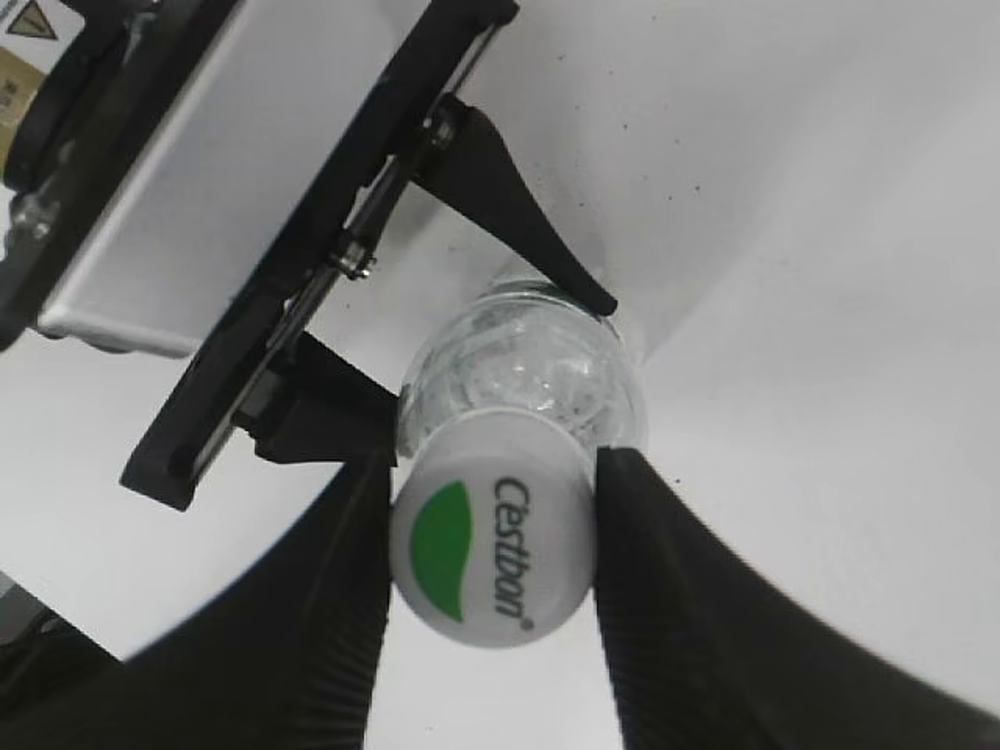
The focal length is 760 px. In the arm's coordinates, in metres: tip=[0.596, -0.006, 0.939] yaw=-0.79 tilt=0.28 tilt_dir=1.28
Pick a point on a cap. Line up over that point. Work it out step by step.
Cap: at (492, 547)
Going straight down, the gripper lands at: (496, 507)
Gap right in the picture ≈ 0.000 m
Gap up in the picture ≈ -0.001 m
Picture right, in the arm's axes = (cos(yaw), sin(yaw)) = (cos(-0.79), sin(-0.79)) = (0.704, -0.710)
Picture up, in the arm's axes = (-sin(yaw), cos(yaw)) = (0.710, 0.704)
Move = gap right × picture right + gap up × picture up = 0.000 × (0.704, -0.710) + (-0.001) × (0.710, 0.704) = (-0.001, -0.001) m
Target = tip + move = (0.596, -0.006) + (-0.001, -0.001) = (0.595, -0.007) m
Length of the move = √((-0.001)² + (-0.001)²) = 0.001 m
Already lined up (within 0.02 m)? 0.001 < 0.02, so yes
